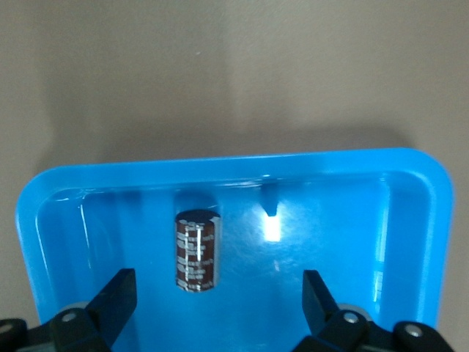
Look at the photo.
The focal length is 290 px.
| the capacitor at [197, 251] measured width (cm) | 2.5 |
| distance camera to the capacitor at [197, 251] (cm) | 17.4 |
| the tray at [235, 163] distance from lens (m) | 0.161 |
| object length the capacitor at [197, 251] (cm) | 5.3 |
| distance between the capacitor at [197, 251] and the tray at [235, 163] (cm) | 5.9 |
